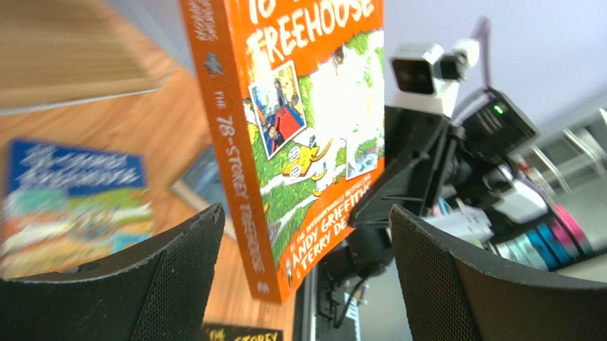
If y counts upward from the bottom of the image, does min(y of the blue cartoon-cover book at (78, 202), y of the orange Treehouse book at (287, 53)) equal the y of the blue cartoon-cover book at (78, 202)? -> yes
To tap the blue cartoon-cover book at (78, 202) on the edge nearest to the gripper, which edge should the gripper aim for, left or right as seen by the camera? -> right
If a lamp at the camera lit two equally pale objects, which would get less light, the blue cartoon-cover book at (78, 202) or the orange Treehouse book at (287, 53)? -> the blue cartoon-cover book
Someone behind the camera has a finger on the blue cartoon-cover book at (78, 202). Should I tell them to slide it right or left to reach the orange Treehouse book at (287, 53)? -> right
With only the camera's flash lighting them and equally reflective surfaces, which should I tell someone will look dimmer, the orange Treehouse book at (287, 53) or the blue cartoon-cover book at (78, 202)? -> the blue cartoon-cover book
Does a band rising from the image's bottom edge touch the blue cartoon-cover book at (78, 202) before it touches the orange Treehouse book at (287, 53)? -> yes
